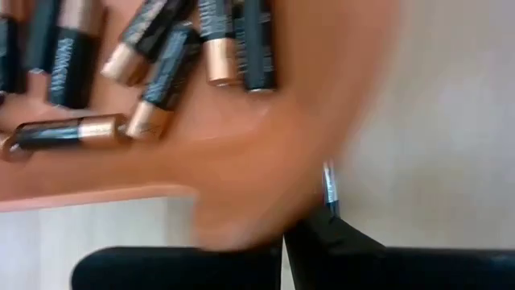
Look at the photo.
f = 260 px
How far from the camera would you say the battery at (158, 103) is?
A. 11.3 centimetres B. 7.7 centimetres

A

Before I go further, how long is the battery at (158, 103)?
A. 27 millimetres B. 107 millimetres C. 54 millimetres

C

